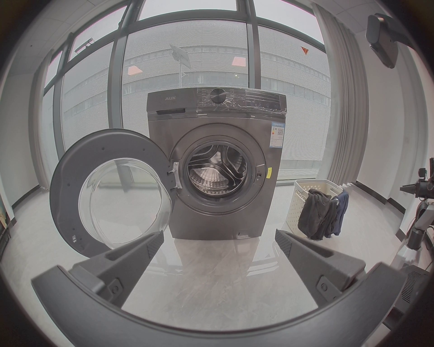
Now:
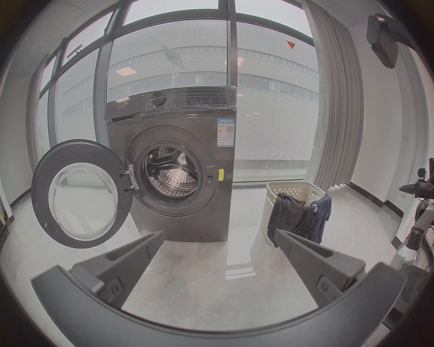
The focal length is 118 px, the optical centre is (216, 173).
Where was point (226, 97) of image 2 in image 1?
[279, 103]
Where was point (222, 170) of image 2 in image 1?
[270, 168]
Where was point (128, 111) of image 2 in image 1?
[180, 104]
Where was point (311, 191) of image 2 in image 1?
[330, 187]
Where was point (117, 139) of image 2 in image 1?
[162, 134]
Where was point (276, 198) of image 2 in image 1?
[308, 193]
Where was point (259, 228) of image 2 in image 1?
[284, 223]
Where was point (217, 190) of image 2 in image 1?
[262, 187]
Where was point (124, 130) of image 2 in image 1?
[173, 125]
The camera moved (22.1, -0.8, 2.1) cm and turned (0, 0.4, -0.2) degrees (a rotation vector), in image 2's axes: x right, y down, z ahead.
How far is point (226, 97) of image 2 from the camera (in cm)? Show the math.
Same point in image 1: (279, 103)
Lens distortion: too large to triangulate
Depth ≈ 38.3 cm
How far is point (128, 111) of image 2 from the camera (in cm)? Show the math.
Same point in image 1: (180, 104)
Lens distortion: too large to triangulate
Depth ≈ 37.3 cm
